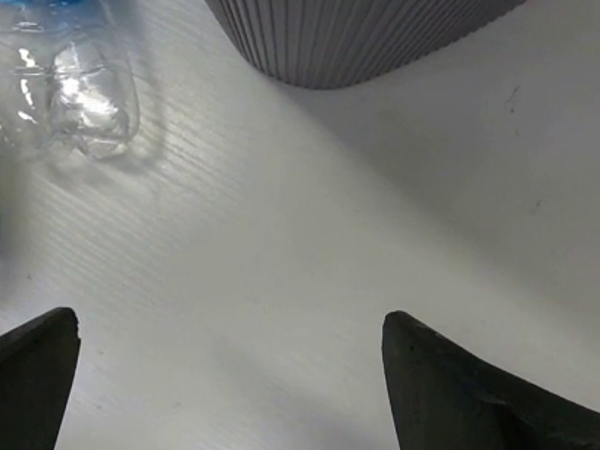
The spot at (x=316, y=333) lies at roughly 29 cm from the camera.
As far as I can tell, the spot at (x=237, y=296) is 29 cm from the camera.
The direct distance between the spot at (x=237, y=296) and the spot at (x=191, y=91) works out to 11 cm.
As far as I can tell, the spot at (x=147, y=158) is 29 cm from the camera.
The picture puts the spot at (x=353, y=396) at a depth of 29 cm.
From the viewpoint of this photo, the spot at (x=191, y=91) is 29 cm away.
The spot at (x=487, y=438) appears at a camera distance of 9 cm.
